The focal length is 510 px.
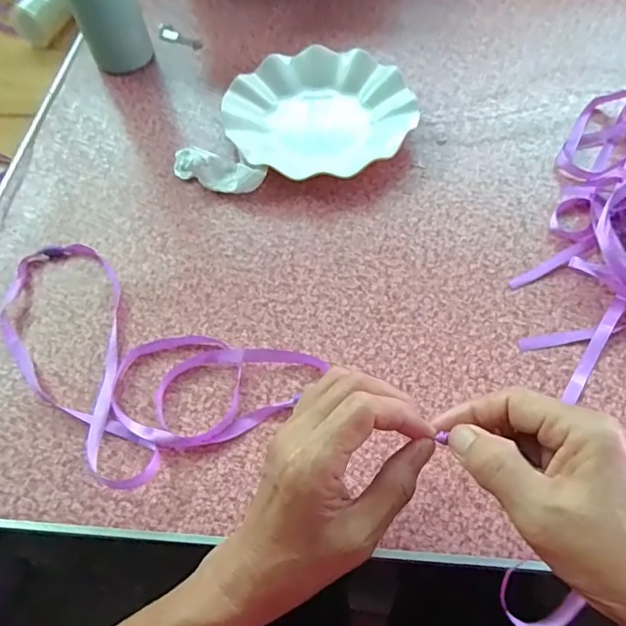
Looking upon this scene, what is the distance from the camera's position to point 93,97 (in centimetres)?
57.5

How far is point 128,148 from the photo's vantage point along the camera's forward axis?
20.92 inches

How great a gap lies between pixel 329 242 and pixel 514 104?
0.257m

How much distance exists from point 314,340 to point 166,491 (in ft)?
0.505

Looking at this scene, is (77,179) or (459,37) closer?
(77,179)

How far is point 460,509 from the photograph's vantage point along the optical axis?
1.059 ft

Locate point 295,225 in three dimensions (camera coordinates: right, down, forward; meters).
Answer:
(-0.015, -0.077, 0.466)

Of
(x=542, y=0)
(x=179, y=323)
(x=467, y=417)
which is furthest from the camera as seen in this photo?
(x=542, y=0)

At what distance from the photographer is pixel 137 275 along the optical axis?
1.458 feet

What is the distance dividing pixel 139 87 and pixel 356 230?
0.307m

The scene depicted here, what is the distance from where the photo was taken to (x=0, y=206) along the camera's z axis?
19.03 inches

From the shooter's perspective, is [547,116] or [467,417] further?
[547,116]

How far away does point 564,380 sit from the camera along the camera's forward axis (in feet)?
1.204

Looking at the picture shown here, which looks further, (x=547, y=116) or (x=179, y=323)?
(x=547, y=116)

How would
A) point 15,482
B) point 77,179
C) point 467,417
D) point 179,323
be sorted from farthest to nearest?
point 77,179, point 179,323, point 15,482, point 467,417

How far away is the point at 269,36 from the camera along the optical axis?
0.613 metres

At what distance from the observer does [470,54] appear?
57.8 cm

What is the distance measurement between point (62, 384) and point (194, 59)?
0.401m

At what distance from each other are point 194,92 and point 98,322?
0.290 meters

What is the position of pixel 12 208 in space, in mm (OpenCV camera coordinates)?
(-274, -94, 485)

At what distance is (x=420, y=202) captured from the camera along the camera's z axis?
1.543 feet

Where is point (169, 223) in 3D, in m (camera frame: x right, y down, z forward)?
(-0.129, -0.079, 0.474)

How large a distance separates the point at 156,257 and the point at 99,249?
0.052 metres
